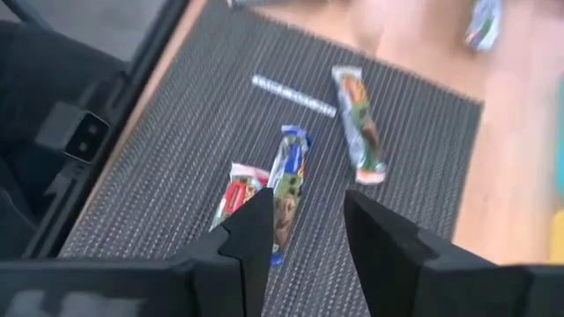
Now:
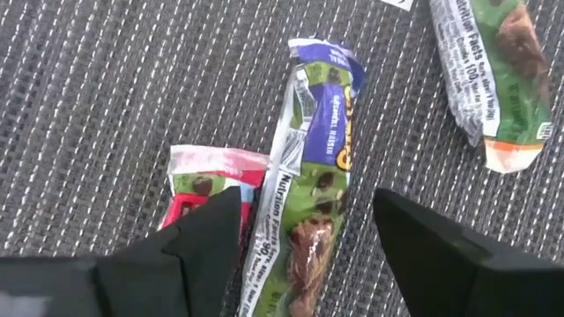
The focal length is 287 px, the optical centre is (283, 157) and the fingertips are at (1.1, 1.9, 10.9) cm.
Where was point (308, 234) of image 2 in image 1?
[284, 202]
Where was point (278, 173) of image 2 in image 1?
[274, 178]
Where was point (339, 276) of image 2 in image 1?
[301, 220]
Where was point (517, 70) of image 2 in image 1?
[370, 144]
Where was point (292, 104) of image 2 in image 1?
[281, 150]
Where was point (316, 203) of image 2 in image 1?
[289, 189]
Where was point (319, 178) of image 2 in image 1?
[290, 180]
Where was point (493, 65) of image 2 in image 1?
[362, 141]
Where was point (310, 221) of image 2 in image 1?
[286, 197]
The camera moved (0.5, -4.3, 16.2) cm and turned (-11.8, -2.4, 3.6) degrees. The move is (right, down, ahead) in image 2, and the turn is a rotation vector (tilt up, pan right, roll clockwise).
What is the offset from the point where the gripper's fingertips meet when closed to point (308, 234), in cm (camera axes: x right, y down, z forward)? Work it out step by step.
Match in image 1: (284, 202)
Lens distortion: small
Without the rotation = (284, 202) rotated by (11.8, 2.4, -3.6) degrees = (297, 142)
Shift in y = 142 - 234 = -92 px
Pixels from centre = 142 - 157 = -15 px
Depth = (focal length * move down - pixels from centre * move ahead) / shift = (287 * (-4.3) - (-15) * 16.2) / (-92) = (-1234.1 - (-243)) / (-92) = -991.1 / (-92) = 10.8 cm
Right of the camera = (x - centre x) * depth / focal length = (308 - 283) * 10.8 / 287 = 0.9 cm
Down from the camera = (y - centre y) * depth / focal length = (234 - 157) * 10.8 / 287 = 2.9 cm
From the fingertips = (right, down, depth) - fingertips = (0.9, 2.9, 10.8) - (1.1, 1.9, 10.9) = (-0.2, 1.0, -0.1) cm
Would closing now pinch that exact spot? yes
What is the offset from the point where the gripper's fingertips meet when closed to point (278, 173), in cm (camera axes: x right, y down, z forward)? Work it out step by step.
Match in image 1: (274, 178)
Lens distortion: small
Without the rotation = (274, 178) rotated by (11.8, 2.4, -3.6) degrees = (286, 119)
Shift in y = 119 - 173 = -54 px
Pixels from centre = 119 - 157 = -38 px
Depth = (focal length * move down - pixels from centre * move ahead) / shift = (287 * (-4.3) - (-38) * 16.2) / (-54) = (-1234.1 - (-615.6)) / (-54) = -618.5 / (-54) = 11.5 cm
Right of the camera = (x - centre x) * depth / focal length = (278 - 283) * 11.5 / 287 = -0.2 cm
Down from the camera = (y - centre y) * depth / focal length = (173 - 157) * 11.5 / 287 = 0.6 cm
From the fingertips = (right, down, depth) - fingertips = (-0.2, 0.6, 11.5) - (1.1, 1.9, 10.9) = (-1.3, -1.3, 0.6) cm
Would closing now pinch that exact spot? maybe
